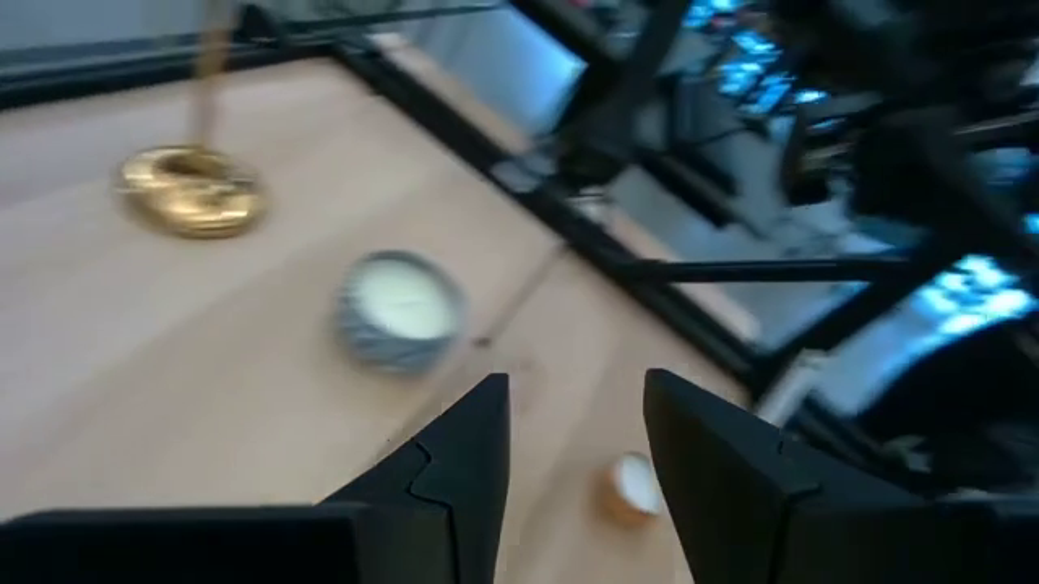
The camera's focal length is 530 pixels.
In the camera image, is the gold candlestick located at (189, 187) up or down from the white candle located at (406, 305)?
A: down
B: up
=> B
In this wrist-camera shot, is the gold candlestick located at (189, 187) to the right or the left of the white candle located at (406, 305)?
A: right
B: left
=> B
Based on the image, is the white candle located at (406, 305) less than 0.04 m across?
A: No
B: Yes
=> A
